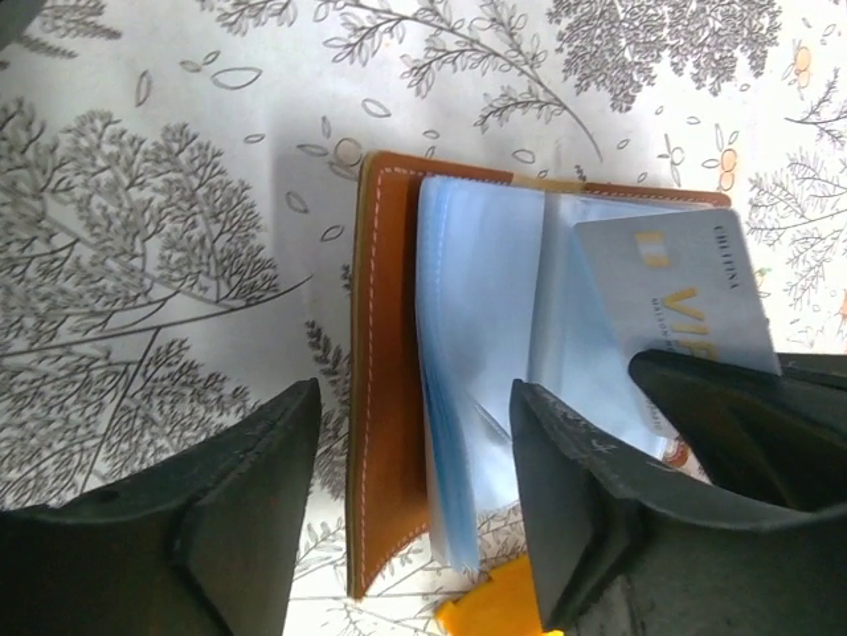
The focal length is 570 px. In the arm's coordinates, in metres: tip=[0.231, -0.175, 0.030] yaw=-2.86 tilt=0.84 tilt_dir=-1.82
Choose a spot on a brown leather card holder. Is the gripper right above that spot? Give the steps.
Brown leather card holder: at (385, 384)
Going straight down, the gripper lands at: (391, 381)
Error right in the image ≈ -0.001 m
Error up in the image ≈ -0.001 m
Image right, in the arm's axes = (cos(yaw), sin(yaw)) = (cos(-2.86), sin(-2.86)) = (-0.961, -0.278)
Image up, in the arm's axes = (-sin(yaw), cos(yaw)) = (0.278, -0.961)
Move = error right × image right + error up × image up = -0.001 × (-0.961, -0.278) + (-0.001) × (0.278, -0.961) = (0.001, 0.001) m
Target = tip + move = (0.231, -0.175) + (0.001, 0.001) = (0.232, -0.174) m
Length of the move = √(0.001² + 0.001²) = 0.001 m
Lined up (within 0.02 m)? 0.001 < 0.02, so yes
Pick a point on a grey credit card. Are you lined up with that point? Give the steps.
Grey credit card: at (683, 285)
Going straight down, the gripper lands at: (391, 381)
Error right in the image ≈ 0.072 m
Error up in the image ≈ 0.028 m
Image right, in the arm's axes = (cos(yaw), sin(yaw)) = (cos(-2.86), sin(-2.86)) = (-0.961, -0.278)
Image up, in the arm's axes = (-sin(yaw), cos(yaw)) = (0.278, -0.961)
Move = error right × image right + error up × image up = 0.072 × (-0.961, -0.278) + 0.028 × (0.278, -0.961) = (-0.061, -0.047) m
Target = tip + move = (0.231, -0.175) + (-0.061, -0.047) = (0.170, -0.222) m
Length of the move = √((-0.061)² + (-0.047)²) = 0.077 m
Lined up (within 0.02 m)? 0.077 ≥ 0.02, so no
